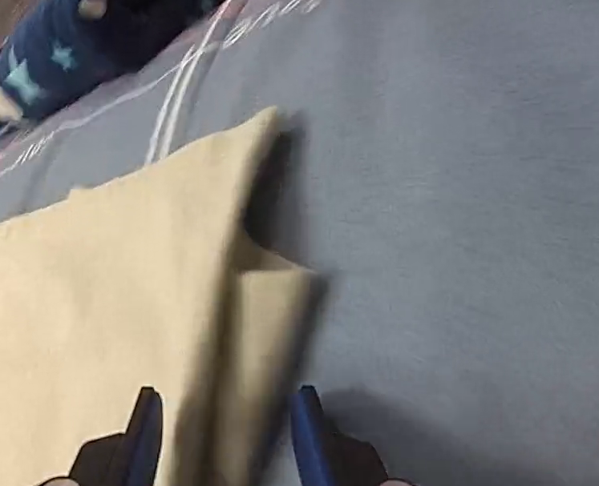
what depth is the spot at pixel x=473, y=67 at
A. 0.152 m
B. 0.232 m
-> A
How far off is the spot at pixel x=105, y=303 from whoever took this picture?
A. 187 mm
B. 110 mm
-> A
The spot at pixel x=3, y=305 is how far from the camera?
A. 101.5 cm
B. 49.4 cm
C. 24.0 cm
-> C
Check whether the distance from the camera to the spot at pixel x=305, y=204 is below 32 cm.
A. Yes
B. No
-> A
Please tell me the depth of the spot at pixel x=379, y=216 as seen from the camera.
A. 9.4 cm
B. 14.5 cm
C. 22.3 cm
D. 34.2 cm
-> B
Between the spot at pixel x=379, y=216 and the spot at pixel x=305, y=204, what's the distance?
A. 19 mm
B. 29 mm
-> B
